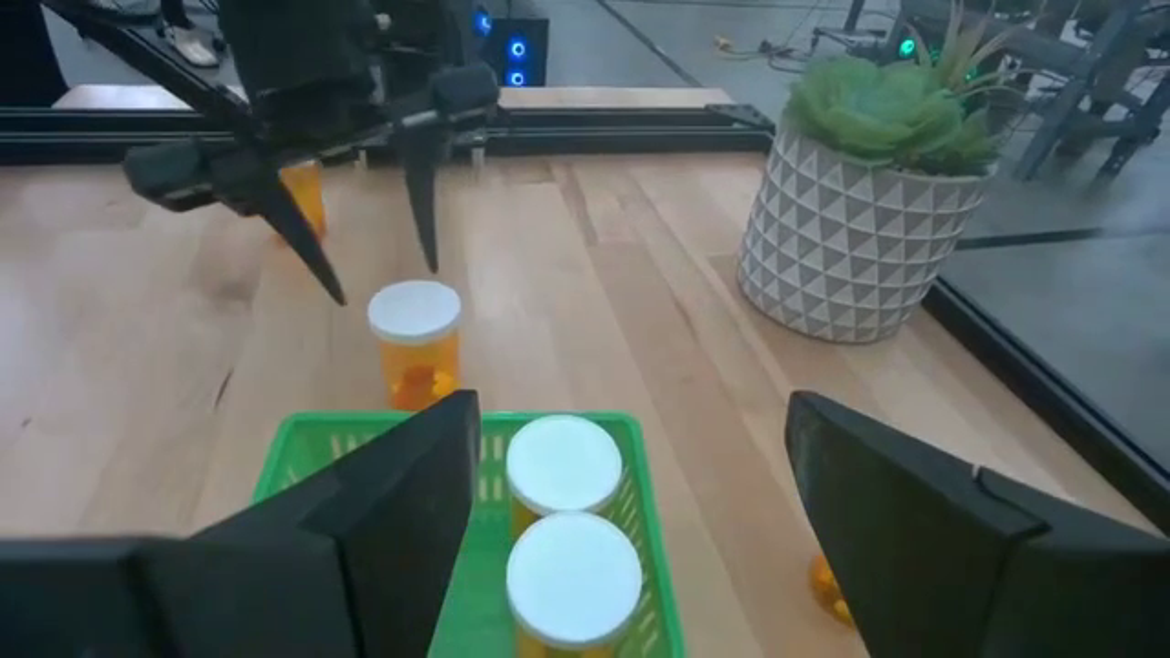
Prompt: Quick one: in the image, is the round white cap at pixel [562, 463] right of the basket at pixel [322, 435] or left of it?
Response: right

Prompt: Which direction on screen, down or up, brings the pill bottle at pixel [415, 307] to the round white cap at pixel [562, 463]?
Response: down

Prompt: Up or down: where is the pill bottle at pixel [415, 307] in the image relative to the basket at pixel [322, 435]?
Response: up

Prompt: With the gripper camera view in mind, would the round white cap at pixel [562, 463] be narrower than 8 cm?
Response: yes

